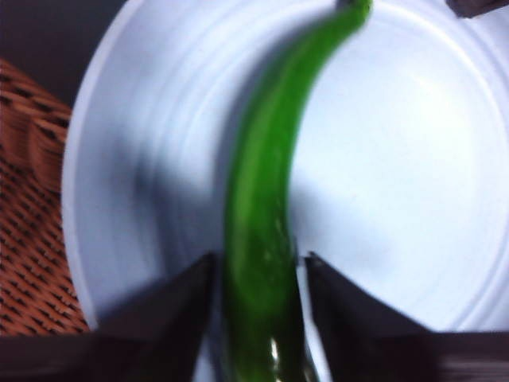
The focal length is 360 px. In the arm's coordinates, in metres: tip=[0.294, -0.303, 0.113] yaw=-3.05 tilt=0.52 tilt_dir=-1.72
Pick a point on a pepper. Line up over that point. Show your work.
Pepper: pixel (262, 231)
Going straight down, the gripper lands at: (260, 264)
Gap right in the image ≈ -0.001 m
Gap up in the image ≈ 0.011 m
Image right, in the arm's axes = (cos(yaw), sin(yaw)) = (cos(-3.05), sin(-3.05)) = (-0.996, -0.091)
Image up, in the arm's axes = (-sin(yaw), cos(yaw)) = (0.091, -0.996)
Move = gap right × image right + gap up × image up = -0.001 × (-0.996, -0.091) + 0.011 × (0.091, -0.996) = (0.002, -0.011) m
Goal = tip + move = (0.294, -0.303) + (0.002, -0.011) = (0.296, -0.314) m
Distance to move = √(0.002² + (-0.011)²) = 0.011 m
Lined up already (within 0.02 m)? 0.011 < 0.02, so yes
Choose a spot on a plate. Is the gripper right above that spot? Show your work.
Plate: pixel (398, 199)
Going straight down, the gripper lands at: (260, 264)
Gap right in the image ≈ 0.079 m
Gap up in the image ≈ 0.031 m
Image right, in the arm's axes = (cos(yaw), sin(yaw)) = (cos(-3.05), sin(-3.05)) = (-0.996, -0.091)
Image up, in the arm's axes = (-sin(yaw), cos(yaw)) = (0.091, -0.996)
Move = gap right × image right + gap up × image up = 0.079 × (-0.996, -0.091) + 0.031 × (0.091, -0.996) = (-0.076, -0.038) m
Goal = tip + move = (0.294, -0.303) + (-0.076, -0.038) = (0.218, -0.341) m
Distance to move = √((-0.076)² + (-0.038)²) = 0.085 m
Lined up (within 0.02 m)? 0.085 ≥ 0.02, so no
